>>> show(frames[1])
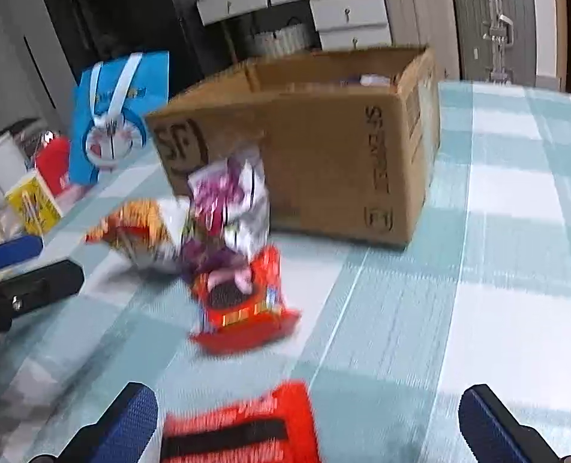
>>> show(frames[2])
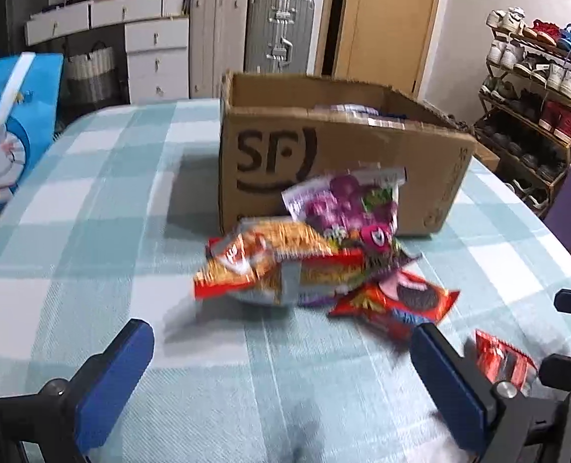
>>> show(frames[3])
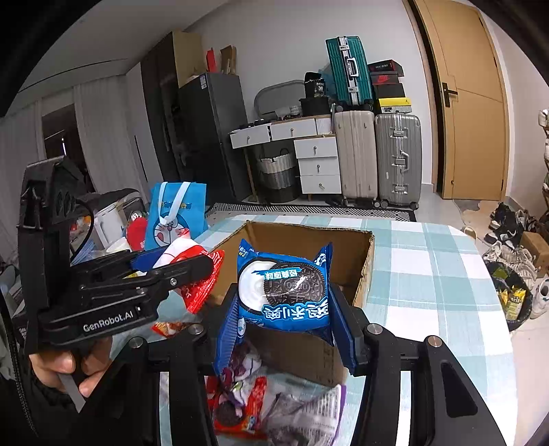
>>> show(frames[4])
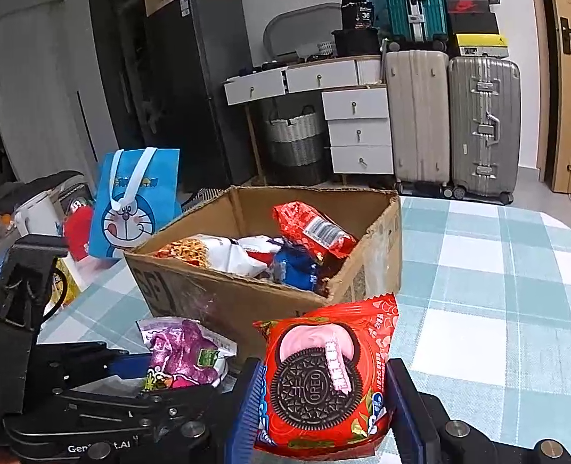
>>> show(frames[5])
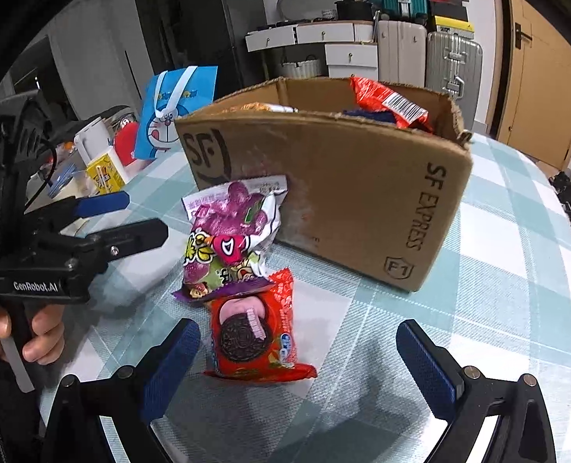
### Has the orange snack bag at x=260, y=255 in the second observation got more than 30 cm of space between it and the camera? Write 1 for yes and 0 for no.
0

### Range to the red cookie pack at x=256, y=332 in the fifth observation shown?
Depth: 12.8 cm.

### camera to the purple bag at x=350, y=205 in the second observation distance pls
The purple bag at x=350, y=205 in the second observation sits about 27.5 cm away.

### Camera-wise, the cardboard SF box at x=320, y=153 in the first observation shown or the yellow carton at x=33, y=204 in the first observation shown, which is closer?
The cardboard SF box.

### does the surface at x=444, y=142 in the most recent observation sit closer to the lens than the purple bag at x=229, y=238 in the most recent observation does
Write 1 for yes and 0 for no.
1

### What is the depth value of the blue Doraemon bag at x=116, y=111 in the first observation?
The camera is 67.9 cm from the blue Doraemon bag at x=116, y=111 in the first observation.

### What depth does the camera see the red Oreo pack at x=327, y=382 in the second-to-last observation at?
It's 9.9 cm away.

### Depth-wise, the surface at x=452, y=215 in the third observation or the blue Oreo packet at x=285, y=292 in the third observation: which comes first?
I'd say the blue Oreo packet at x=285, y=292 in the third observation.

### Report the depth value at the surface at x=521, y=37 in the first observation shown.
The surface at x=521, y=37 in the first observation shown sits about 130.8 cm away.

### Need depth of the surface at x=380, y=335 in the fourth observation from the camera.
It's 11.3 cm away.

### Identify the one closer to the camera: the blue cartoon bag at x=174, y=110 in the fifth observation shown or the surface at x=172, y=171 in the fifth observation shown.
It's the surface at x=172, y=171 in the fifth observation shown.

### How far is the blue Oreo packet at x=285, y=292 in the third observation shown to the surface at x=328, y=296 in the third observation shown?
The distance is about 2.3 cm.

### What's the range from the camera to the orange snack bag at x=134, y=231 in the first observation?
Estimated at 24.7 cm.

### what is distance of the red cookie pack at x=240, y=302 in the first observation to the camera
It's 20.9 cm away.

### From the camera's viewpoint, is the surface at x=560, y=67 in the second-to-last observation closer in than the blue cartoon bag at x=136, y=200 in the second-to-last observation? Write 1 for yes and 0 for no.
0

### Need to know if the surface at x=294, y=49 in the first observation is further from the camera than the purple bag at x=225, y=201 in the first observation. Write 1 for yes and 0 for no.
1

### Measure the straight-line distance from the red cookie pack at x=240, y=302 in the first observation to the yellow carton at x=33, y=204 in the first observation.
Estimated: 60.7 cm.

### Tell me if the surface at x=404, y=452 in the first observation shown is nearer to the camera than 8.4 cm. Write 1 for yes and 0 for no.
0

